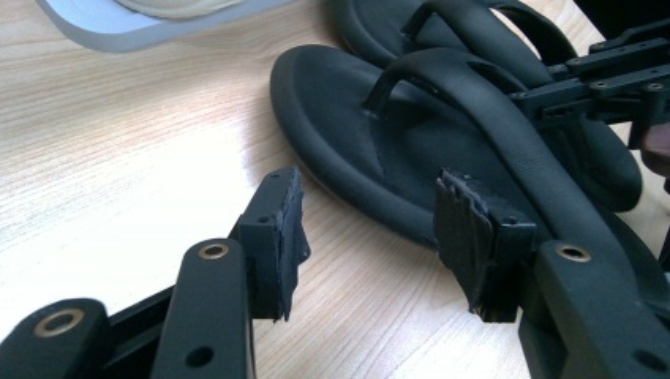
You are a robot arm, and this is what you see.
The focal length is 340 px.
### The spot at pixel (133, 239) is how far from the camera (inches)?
It's about 5.5 inches away.

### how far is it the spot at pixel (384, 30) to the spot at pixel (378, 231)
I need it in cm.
That's roughly 14.2 centimetres.

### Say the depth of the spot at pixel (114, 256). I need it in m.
Roughly 0.135 metres.

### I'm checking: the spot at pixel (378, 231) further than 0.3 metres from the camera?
no

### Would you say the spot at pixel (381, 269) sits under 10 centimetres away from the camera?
no

